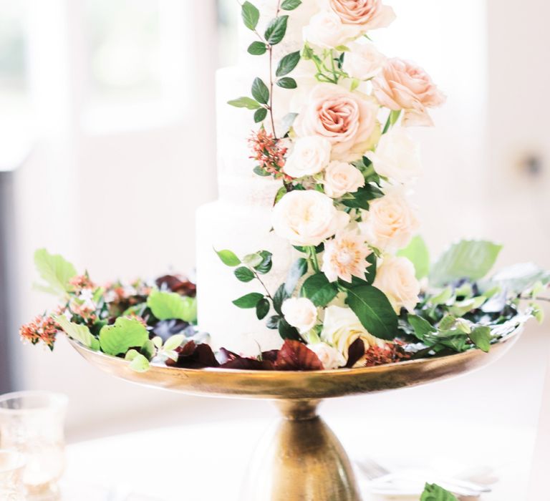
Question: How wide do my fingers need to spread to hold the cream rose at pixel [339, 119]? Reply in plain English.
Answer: Probably around 0.07 m.

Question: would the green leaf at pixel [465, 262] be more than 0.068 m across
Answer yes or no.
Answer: No.

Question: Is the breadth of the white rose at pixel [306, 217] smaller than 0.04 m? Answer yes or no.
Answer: No.

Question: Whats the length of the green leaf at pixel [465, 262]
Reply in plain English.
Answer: Somewhere around 0.09 m.

